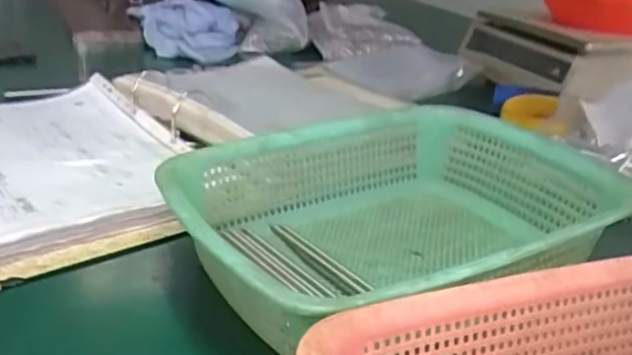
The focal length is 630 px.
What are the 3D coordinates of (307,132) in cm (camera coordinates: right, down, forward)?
(-0.7, -3.6, 50.9)

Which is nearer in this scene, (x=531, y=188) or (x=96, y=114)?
(x=531, y=188)

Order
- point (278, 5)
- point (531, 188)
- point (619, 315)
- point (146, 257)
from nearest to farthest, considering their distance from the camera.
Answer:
point (619, 315), point (146, 257), point (531, 188), point (278, 5)

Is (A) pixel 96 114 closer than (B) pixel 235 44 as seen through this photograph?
Yes

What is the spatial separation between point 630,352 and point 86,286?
35.4 centimetres

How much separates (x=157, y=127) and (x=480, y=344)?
0.42 metres

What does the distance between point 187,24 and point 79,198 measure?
591 millimetres

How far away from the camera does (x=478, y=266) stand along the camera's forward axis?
344 mm

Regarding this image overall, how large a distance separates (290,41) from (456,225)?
2.059 feet

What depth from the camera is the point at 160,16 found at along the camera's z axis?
1022 mm

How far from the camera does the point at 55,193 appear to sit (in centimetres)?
50.0

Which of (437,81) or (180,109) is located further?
(437,81)

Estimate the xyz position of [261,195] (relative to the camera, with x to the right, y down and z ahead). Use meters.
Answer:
(-0.044, 0.015, 0.507)

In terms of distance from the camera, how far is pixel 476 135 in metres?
0.55

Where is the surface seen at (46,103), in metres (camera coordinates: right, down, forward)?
(-0.299, -0.082, 0.690)

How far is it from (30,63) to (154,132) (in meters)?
0.33

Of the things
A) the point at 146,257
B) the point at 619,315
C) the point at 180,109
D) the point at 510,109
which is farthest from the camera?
the point at 510,109

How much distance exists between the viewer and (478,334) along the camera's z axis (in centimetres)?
33.0

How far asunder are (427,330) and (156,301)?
0.641 ft

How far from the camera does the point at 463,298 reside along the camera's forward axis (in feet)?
1.07

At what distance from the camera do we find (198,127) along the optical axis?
0.64 metres

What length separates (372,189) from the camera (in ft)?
1.83

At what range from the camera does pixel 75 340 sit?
0.38 meters
